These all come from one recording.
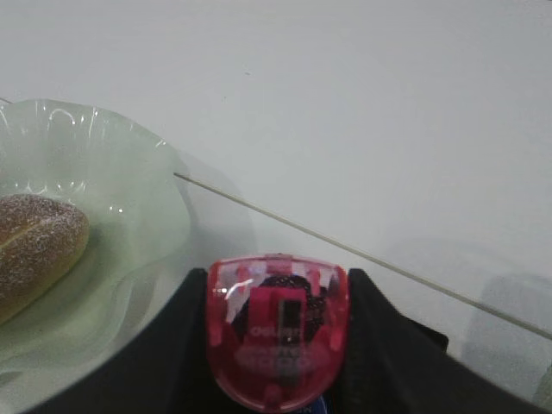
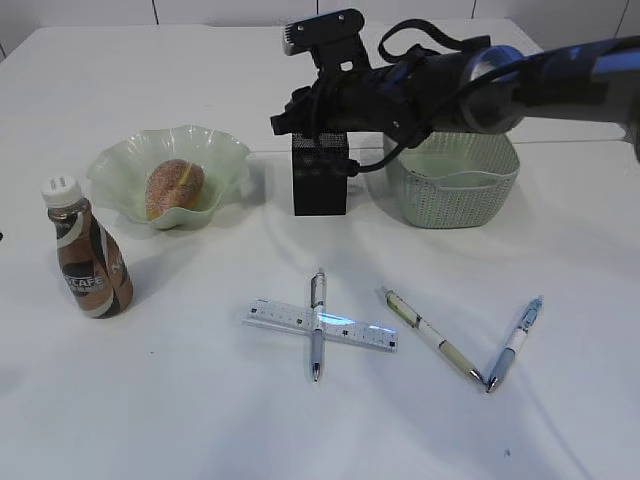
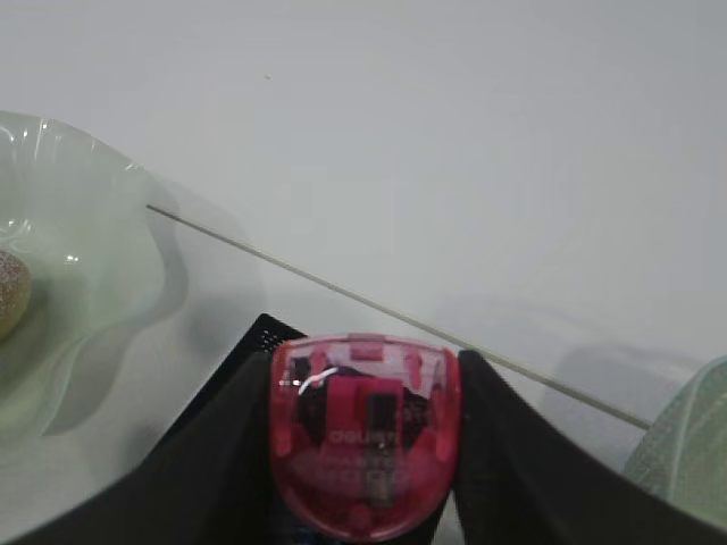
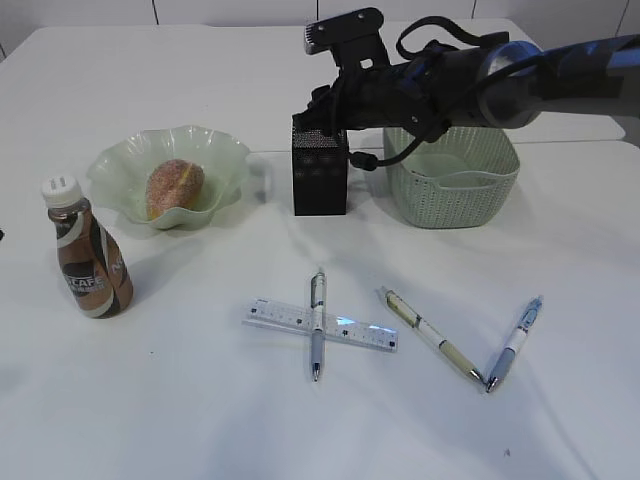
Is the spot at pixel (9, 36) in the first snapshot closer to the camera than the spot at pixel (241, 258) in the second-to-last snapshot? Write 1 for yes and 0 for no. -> 0
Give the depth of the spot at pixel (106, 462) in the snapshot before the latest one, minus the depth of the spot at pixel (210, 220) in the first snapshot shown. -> -3.1 inches
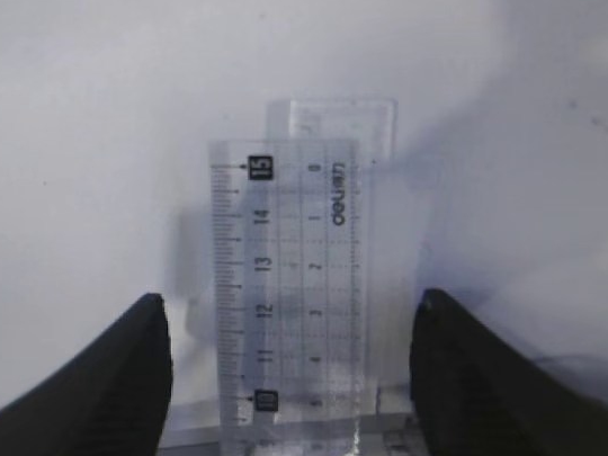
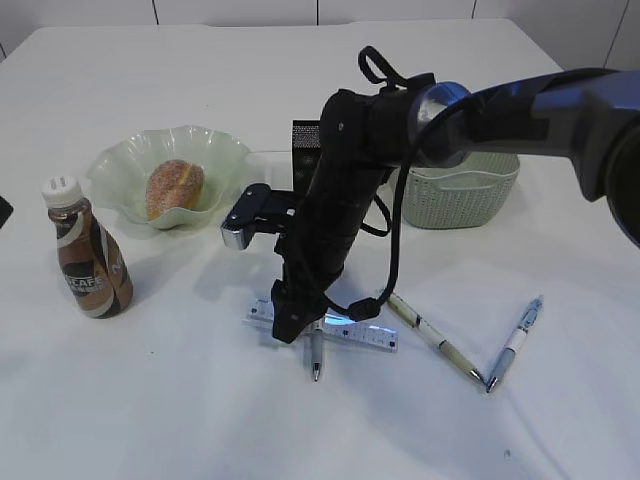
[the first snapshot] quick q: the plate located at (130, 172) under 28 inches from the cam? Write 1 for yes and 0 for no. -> 1
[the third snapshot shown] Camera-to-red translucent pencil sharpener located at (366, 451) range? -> Approximately 4.1 inches
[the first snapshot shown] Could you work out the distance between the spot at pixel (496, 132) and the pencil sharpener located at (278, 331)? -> Approximately 15.0 inches
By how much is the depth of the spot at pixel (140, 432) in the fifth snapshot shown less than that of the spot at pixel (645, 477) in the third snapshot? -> 3.4 inches
